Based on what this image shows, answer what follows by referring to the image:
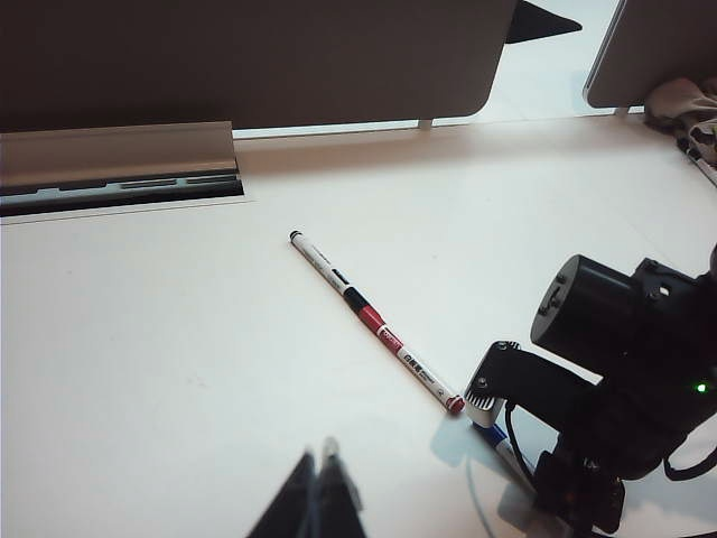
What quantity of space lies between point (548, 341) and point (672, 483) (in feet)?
0.84

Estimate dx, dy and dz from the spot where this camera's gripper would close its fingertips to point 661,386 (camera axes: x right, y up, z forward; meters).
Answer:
(0.175, -0.028, 0.195)

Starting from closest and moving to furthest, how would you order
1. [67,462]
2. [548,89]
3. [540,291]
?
[67,462]
[540,291]
[548,89]

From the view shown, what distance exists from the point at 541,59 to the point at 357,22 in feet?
2.04

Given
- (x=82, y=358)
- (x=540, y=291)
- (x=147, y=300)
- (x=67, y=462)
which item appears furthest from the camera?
(x=540, y=291)

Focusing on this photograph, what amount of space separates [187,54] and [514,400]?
0.57 m

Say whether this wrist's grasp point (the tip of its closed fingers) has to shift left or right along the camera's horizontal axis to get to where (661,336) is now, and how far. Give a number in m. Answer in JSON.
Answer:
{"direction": "right", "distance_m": 0.168}

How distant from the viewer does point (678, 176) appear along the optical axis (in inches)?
32.73

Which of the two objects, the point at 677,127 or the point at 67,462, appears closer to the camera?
the point at 67,462

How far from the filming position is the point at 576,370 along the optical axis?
1.712 ft

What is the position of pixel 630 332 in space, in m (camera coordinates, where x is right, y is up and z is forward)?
(0.145, -0.034, 0.284)

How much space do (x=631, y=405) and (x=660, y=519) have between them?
0.614 feet

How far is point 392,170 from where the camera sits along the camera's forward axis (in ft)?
2.51

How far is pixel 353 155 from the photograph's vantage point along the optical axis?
78.5 centimetres

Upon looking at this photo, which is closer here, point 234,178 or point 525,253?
point 525,253

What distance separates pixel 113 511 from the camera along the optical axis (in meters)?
0.39

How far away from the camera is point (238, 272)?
581mm

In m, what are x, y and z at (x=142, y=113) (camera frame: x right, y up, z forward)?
(-0.305, 0.212, 0.692)

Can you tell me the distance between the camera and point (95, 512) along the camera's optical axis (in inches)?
15.16

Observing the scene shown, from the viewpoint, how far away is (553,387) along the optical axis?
1.188 ft

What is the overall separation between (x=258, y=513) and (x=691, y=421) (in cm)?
30.7

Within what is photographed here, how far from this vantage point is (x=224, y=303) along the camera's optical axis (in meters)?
0.55

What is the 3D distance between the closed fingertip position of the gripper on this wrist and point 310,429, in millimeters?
373

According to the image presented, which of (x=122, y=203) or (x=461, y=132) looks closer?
(x=122, y=203)

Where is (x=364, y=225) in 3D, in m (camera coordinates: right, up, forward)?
(-0.005, 0.058, 0.664)

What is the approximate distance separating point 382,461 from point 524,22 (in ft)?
4.04

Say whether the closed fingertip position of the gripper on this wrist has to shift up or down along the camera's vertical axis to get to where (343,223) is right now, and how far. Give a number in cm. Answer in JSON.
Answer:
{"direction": "up", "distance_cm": 9.9}
